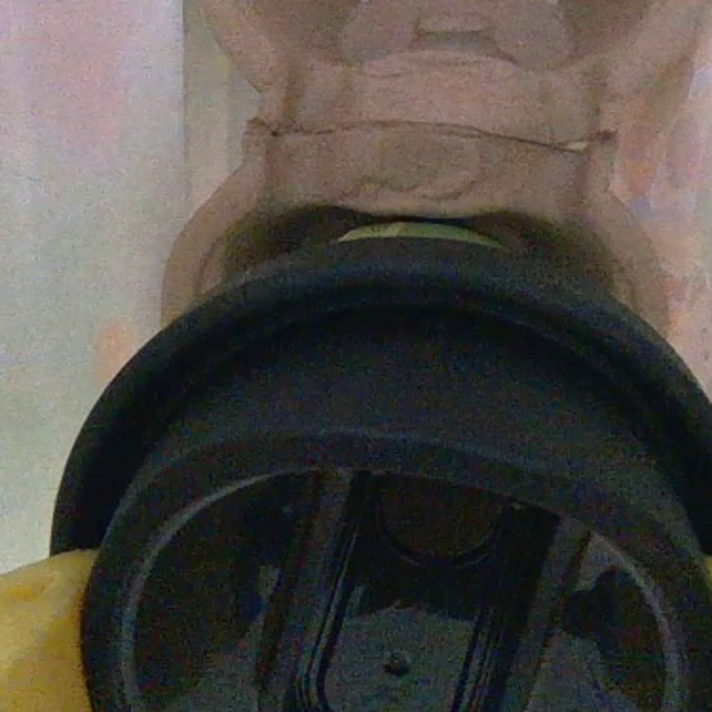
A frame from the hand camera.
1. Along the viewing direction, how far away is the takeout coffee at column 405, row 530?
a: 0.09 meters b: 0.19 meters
a
